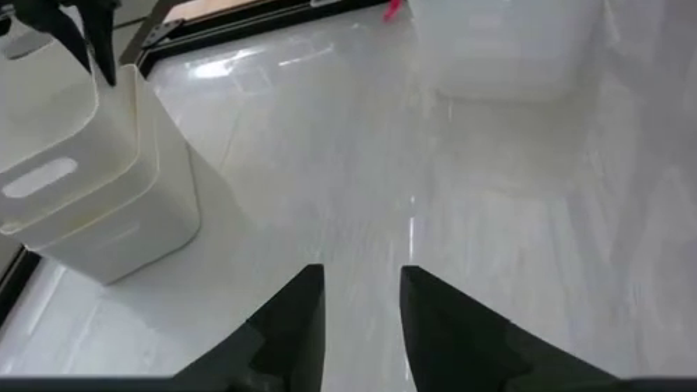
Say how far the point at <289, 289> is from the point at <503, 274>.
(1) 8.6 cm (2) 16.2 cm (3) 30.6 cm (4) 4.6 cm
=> 3
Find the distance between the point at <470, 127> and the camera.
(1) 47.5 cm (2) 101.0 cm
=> 1
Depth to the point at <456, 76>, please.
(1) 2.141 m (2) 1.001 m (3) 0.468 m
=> 3
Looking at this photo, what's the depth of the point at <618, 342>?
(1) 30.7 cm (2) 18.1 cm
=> 1
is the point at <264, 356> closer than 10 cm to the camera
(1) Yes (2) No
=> 1
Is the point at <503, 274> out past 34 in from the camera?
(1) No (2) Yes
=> 1
